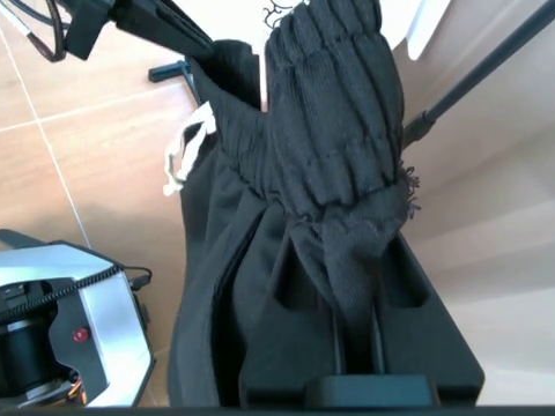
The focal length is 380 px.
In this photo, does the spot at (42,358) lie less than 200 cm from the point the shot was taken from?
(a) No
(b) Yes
b
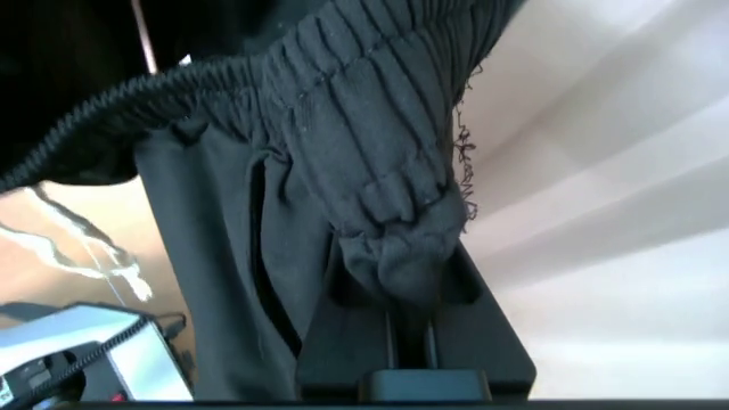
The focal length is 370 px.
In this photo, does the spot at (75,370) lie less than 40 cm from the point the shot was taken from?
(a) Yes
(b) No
b
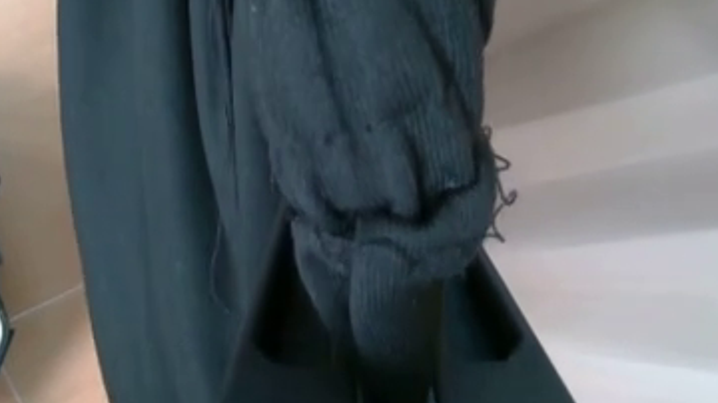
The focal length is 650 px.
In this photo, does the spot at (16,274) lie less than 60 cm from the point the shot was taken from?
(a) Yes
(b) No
b
